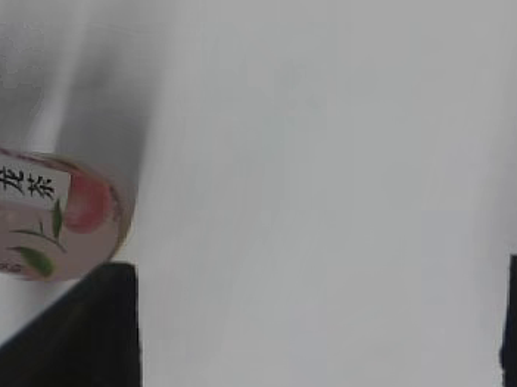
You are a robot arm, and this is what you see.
What's the distance to the bottle from the camera position (centimeters)? Leave out the unit.
33.6
How far left or right of the fingertips is the bottle (centimeters)? Leave out the unit. Positive means left.
+13.4
